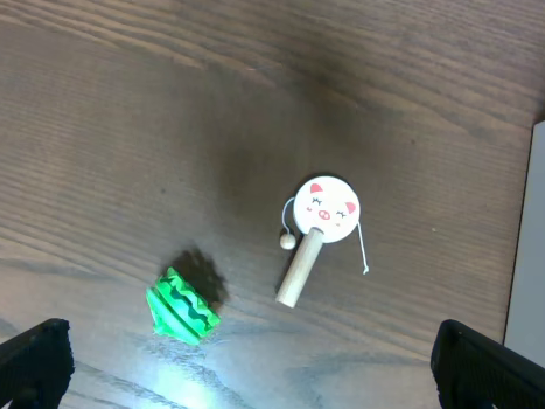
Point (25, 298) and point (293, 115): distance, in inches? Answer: 9.9 inches
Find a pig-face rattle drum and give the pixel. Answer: (320, 234)
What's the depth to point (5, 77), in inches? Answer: 11.6 inches
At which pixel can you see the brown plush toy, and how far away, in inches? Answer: No brown plush toy in view
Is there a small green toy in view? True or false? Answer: True
